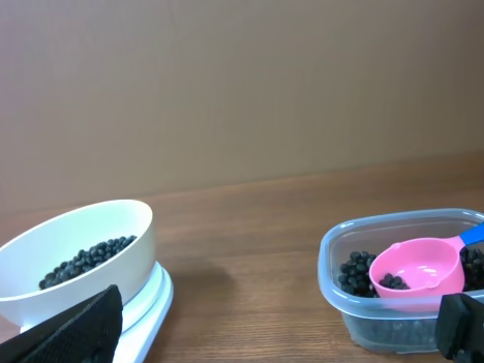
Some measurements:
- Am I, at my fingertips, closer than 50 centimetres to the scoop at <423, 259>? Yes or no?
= yes
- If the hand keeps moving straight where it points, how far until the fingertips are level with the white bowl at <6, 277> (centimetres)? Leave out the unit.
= 19.5
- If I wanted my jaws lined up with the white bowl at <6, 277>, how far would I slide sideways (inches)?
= 11.2 to the left
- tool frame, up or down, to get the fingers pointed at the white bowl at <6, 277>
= down
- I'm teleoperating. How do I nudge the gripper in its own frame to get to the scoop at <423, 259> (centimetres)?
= 11.8 to the right, then 10.6 down, then 16.4 forward
